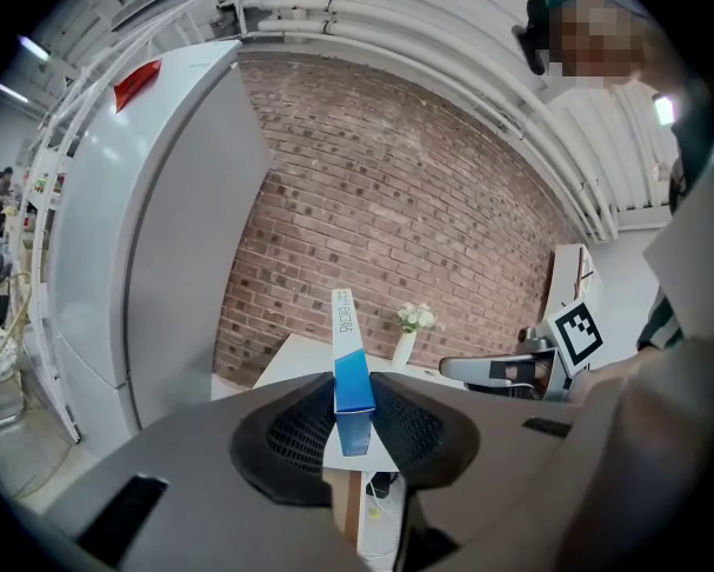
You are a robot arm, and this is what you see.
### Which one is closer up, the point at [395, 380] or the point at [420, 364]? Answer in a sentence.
The point at [395, 380] is nearer.

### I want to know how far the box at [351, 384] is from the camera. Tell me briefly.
Somewhere near 10.2 centimetres.

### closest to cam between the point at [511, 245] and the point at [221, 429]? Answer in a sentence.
The point at [221, 429] is the nearer one.

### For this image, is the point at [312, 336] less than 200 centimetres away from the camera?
Yes

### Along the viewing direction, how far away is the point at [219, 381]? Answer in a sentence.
Its depth is about 74.8 centimetres.

